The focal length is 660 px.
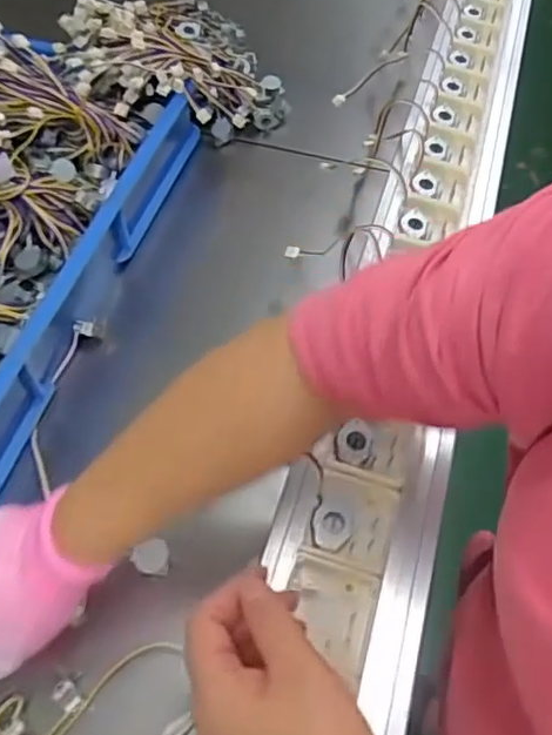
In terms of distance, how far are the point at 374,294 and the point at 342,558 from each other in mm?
174

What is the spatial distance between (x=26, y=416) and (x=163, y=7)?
0.56 metres

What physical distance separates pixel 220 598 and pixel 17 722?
0.791ft

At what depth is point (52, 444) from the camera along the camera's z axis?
2.052 ft

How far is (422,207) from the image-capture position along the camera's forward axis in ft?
1.80

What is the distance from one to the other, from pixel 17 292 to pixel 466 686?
472 mm

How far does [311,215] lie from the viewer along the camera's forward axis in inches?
32.44

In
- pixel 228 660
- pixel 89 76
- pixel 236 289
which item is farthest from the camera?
pixel 236 289

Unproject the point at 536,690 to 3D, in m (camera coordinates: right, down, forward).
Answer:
(0.103, 0.123, 0.274)

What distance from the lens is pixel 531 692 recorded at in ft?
0.91

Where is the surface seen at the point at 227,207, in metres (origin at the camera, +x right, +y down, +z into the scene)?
(-0.059, -0.209, 0.824)

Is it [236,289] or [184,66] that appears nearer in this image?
[184,66]

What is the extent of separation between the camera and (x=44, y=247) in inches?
25.09

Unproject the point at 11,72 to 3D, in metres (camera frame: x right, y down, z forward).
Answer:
(-0.255, -0.292, 0.631)

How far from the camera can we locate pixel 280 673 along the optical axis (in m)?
0.30

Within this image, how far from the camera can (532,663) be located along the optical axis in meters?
0.28

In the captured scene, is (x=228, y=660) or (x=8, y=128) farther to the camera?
(x=8, y=128)

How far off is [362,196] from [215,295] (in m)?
0.24

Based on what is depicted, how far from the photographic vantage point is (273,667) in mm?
304

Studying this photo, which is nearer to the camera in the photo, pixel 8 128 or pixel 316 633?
pixel 316 633

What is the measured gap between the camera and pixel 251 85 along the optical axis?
78.7 centimetres

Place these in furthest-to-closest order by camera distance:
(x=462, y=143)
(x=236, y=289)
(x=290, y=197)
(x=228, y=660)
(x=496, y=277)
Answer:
1. (x=236, y=289)
2. (x=290, y=197)
3. (x=462, y=143)
4. (x=228, y=660)
5. (x=496, y=277)

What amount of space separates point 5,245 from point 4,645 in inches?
13.10
